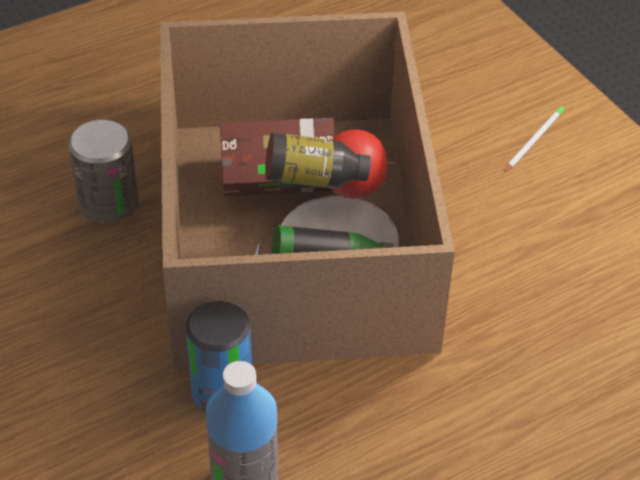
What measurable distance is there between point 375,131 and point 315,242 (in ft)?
0.99

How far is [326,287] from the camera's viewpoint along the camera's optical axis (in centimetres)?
141.2

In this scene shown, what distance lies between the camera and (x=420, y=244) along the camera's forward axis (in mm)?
1558

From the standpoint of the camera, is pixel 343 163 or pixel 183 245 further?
pixel 183 245

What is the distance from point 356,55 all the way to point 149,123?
0.29m

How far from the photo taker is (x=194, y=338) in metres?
1.37

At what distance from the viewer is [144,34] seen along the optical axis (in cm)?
188.8

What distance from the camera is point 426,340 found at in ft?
4.90

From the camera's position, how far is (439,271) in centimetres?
140.8

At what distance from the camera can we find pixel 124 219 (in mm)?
1645

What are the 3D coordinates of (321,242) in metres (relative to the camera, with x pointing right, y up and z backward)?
(0.002, -0.003, -1.504)

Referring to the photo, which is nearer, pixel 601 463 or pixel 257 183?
pixel 601 463

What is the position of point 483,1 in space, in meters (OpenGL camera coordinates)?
(0.237, 0.346, -1.951)

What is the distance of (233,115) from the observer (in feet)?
5.72

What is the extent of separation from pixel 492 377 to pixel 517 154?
1.170ft

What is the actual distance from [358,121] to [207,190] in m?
0.23

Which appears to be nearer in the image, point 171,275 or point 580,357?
point 171,275

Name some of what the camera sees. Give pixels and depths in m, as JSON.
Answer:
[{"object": "bottle", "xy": [313, 161], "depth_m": 1.479}]
